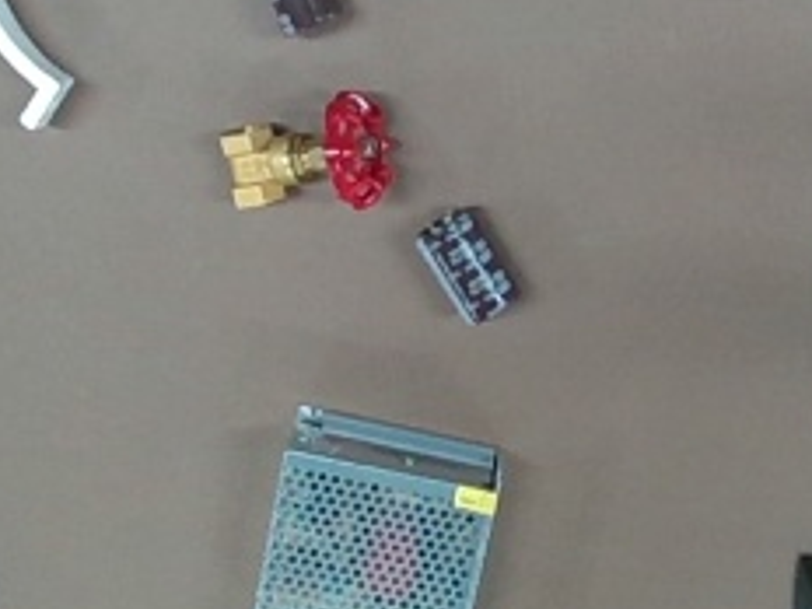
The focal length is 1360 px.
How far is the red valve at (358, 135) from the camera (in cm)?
58.6
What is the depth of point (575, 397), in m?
0.641
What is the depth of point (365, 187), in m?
0.588
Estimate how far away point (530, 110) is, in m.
0.620
